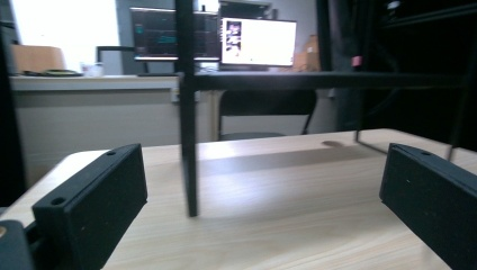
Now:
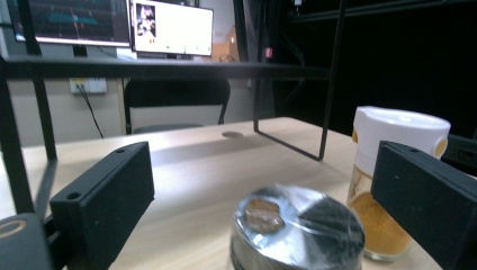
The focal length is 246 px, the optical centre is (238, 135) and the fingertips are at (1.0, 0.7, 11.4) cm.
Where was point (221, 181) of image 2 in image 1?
[324, 190]
